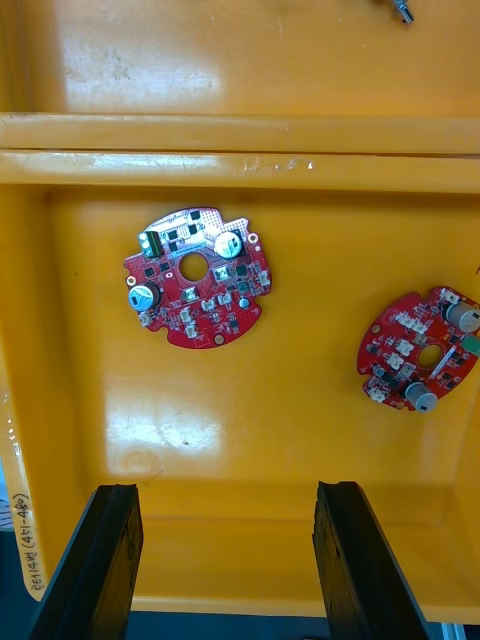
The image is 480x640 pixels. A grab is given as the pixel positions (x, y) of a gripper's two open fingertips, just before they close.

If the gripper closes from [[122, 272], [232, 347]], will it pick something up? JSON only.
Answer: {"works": true}

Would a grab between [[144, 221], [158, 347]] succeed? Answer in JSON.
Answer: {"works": true}

